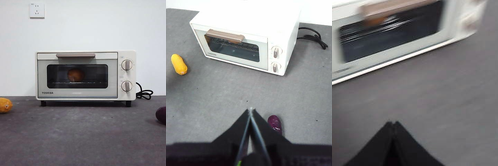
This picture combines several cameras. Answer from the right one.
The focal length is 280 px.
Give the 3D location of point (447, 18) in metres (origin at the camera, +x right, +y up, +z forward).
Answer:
(0.065, 0.130, 0.560)

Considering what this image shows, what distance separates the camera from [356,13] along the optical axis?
417 millimetres

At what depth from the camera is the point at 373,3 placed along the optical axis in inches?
16.39

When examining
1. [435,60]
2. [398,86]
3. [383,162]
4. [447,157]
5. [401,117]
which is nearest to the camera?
[383,162]

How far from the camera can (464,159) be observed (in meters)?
0.484

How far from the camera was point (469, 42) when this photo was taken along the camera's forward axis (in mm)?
672

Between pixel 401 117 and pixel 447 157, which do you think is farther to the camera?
pixel 401 117

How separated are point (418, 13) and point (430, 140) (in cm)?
23.2

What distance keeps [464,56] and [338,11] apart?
13.23 inches

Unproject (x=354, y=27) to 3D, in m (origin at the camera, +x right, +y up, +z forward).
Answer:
(-0.098, 0.090, 0.442)

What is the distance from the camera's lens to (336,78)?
1.689 feet

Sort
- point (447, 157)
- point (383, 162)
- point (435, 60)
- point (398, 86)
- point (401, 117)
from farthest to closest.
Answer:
point (435, 60) > point (398, 86) > point (401, 117) > point (447, 157) > point (383, 162)

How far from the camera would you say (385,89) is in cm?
55.8

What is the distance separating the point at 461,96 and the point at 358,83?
0.696 feet

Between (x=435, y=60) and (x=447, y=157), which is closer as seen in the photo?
(x=447, y=157)

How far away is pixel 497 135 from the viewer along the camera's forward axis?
0.521m

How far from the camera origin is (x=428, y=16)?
528 millimetres

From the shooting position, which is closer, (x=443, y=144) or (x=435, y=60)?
(x=443, y=144)

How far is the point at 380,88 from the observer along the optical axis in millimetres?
559

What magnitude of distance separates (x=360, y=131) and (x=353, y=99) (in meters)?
0.071

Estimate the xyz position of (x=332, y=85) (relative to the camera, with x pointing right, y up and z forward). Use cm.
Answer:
(-16.8, -0.5, 55.0)

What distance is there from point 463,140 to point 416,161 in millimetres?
431

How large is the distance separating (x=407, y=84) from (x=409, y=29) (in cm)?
11.5
